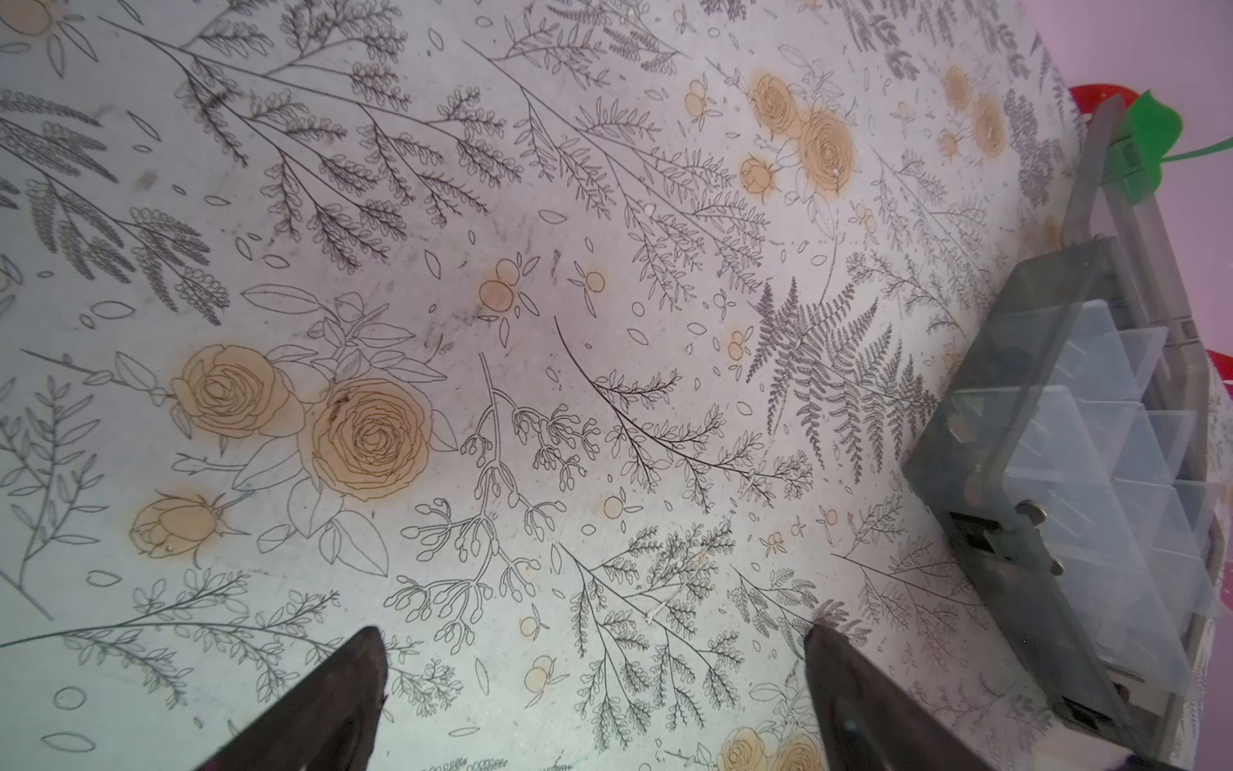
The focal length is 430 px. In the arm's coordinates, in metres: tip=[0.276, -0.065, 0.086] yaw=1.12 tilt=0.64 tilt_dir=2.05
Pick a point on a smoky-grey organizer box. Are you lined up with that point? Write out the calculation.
Smoky-grey organizer box: at (1055, 467)
Going straight down, the gripper lands at: (510, 553)
Gap right in the image ≈ 0.313 m
Gap up in the image ≈ 0.021 m
Image right, in the arm's axes = (cos(yaw), sin(yaw)) = (cos(1.12), sin(1.12)) = (0.436, 0.900)
Image up, in the arm's axes = (-sin(yaw), cos(yaw)) = (-0.900, 0.436)
Move = gap right × image right + gap up × image up = 0.313 × (0.436, 0.900) + 0.021 × (-0.900, 0.436) = (0.118, 0.291) m
Target = tip + move = (0.276, -0.065) + (0.118, 0.291) = (0.394, 0.226) m
Distance to move = √(0.118² + 0.291²) = 0.314 m
Lined up (within 0.02 m)? 0.314 ≥ 0.02, so no
